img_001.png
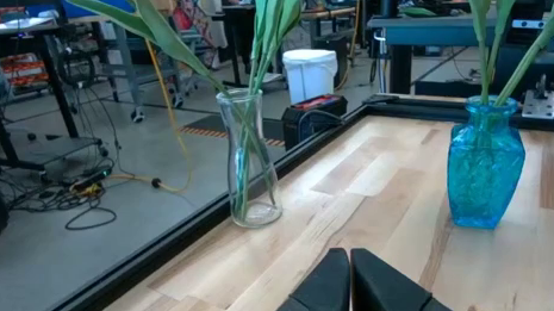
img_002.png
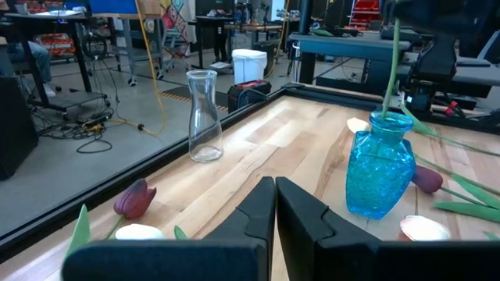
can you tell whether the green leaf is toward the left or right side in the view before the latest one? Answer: left
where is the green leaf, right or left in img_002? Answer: right
